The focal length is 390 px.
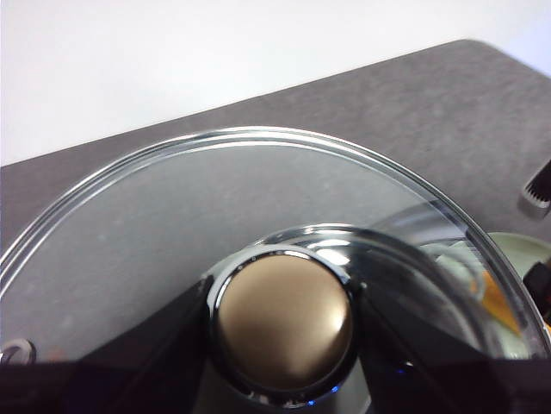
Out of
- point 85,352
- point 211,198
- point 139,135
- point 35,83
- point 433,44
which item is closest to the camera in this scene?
point 85,352

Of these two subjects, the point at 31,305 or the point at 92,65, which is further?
the point at 92,65

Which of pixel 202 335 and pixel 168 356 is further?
pixel 202 335

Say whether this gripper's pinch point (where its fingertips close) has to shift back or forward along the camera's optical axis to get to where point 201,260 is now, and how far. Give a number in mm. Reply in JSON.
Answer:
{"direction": "forward", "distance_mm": 43}

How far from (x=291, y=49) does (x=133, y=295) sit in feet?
2.306

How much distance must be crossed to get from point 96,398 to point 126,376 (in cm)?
1.0

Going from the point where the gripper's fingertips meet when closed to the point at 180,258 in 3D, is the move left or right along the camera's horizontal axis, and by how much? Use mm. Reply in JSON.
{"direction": "left", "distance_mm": 45}

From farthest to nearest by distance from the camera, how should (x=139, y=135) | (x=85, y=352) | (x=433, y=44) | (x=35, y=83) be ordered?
1. (x=433, y=44)
2. (x=139, y=135)
3. (x=35, y=83)
4. (x=85, y=352)

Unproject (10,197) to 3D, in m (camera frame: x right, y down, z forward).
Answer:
(-0.426, -0.017, 0.616)

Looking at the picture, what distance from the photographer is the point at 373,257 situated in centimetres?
17.8

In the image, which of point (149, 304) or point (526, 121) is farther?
point (526, 121)

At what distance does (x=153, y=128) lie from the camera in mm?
741

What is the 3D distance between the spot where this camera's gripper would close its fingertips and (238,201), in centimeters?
6.6

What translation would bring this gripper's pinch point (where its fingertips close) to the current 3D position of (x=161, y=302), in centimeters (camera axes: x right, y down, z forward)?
(-5.1, 1.4, 3.5)

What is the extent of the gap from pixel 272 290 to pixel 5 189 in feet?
2.249

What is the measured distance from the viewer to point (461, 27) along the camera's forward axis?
0.939m

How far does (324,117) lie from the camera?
2.472 ft

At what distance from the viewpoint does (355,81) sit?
2.787 ft

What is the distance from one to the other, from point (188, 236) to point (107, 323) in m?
0.049

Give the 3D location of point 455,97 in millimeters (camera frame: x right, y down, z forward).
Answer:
(349, -220, 789)

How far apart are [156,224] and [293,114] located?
622mm

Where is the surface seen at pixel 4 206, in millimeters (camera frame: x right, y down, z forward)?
(-426, -2, 602)

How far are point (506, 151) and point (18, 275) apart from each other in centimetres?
71.4

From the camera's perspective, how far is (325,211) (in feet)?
0.614

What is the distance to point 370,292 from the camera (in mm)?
113

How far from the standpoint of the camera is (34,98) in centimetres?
61.5

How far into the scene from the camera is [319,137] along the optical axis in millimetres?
200
